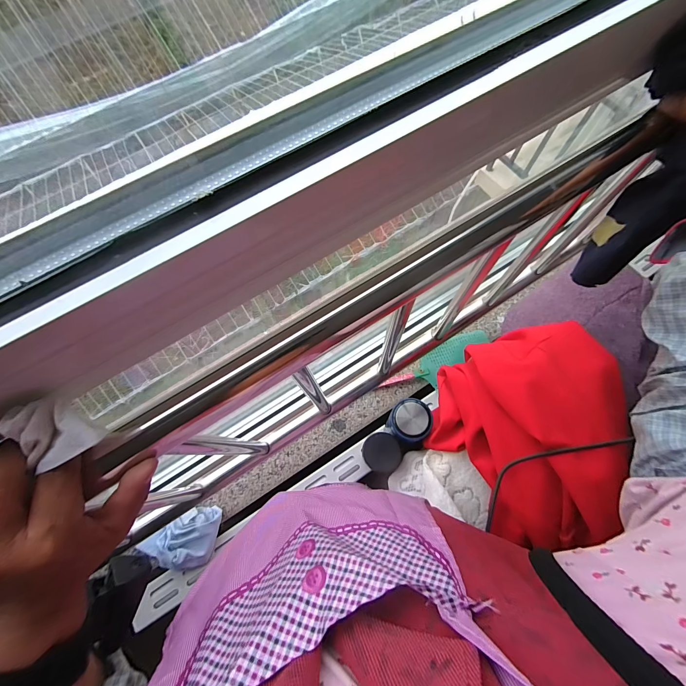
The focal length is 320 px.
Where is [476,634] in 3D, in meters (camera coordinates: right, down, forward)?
(0.079, 0.171, 0.188)

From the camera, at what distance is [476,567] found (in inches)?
9.57

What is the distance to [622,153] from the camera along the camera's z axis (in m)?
0.31

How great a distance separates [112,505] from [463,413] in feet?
1.38

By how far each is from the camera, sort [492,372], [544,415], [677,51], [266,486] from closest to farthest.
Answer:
[677,51], [544,415], [492,372], [266,486]

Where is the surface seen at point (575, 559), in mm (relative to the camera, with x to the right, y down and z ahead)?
(174, 162, 238)

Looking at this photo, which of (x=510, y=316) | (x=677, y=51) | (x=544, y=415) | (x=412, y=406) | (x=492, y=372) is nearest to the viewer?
(x=677, y=51)

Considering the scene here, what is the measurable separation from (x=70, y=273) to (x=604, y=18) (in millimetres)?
373

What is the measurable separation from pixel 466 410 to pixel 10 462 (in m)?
0.47

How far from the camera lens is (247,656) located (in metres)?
0.19

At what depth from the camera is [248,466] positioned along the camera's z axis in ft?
1.90

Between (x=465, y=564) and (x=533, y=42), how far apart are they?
373mm

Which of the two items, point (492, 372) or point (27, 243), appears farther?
point (492, 372)

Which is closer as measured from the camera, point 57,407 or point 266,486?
point 57,407

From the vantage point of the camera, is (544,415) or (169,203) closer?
(169,203)

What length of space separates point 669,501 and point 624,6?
340mm

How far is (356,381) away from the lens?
2.006 feet

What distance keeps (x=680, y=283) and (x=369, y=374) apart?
43.8 centimetres

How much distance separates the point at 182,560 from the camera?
22.42 inches

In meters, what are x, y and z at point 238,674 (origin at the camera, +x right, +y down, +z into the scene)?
(-0.061, 0.192, 0.185)

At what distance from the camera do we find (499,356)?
1.517 ft

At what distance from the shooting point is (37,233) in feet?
0.59

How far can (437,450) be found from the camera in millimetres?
475
